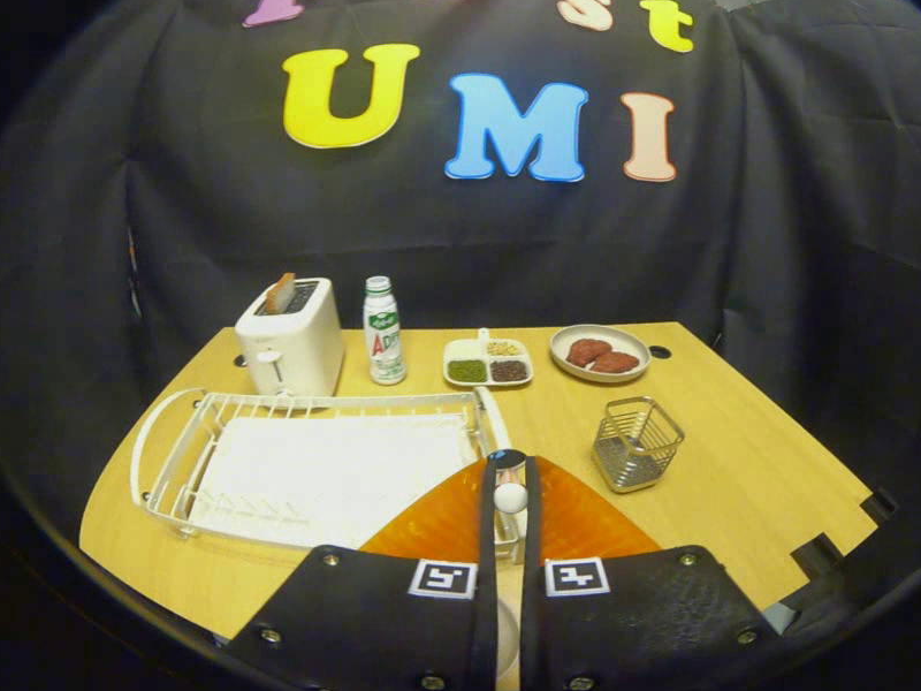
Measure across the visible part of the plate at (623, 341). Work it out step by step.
Physical span: about 19.3 cm
Edges: (549, 345), (648, 362)
Apparent span = sqrt((648 - 549)^2 + (362 - 345)^2) = 100 px
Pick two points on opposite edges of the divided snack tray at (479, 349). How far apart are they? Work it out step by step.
Physical span: about 15.1 cm
Edges: (443, 357), (528, 357)
Apparent span = 528 - 443 = 85 px
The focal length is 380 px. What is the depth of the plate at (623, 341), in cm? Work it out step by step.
Distance from the camera = focal length * physical span / apparent span = 380 * 19.3 / 100 = 73.3 cm
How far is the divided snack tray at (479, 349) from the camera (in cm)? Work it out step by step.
Distance from the camera = focal length * physical span / apparent span = 380 * 15.1 / 85 = 67.5 cm
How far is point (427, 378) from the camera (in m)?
0.61
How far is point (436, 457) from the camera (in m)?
0.42
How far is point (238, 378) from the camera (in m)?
0.53
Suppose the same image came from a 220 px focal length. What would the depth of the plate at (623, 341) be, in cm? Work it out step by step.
Distance from the camera = focal length * physical span / apparent span = 220 * 19.3 / 100 = 42.5 cm
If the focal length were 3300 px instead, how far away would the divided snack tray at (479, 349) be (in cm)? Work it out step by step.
Distance from the camera = focal length * physical span / apparent span = 3300 * 15.1 / 85 = 586.2 cm
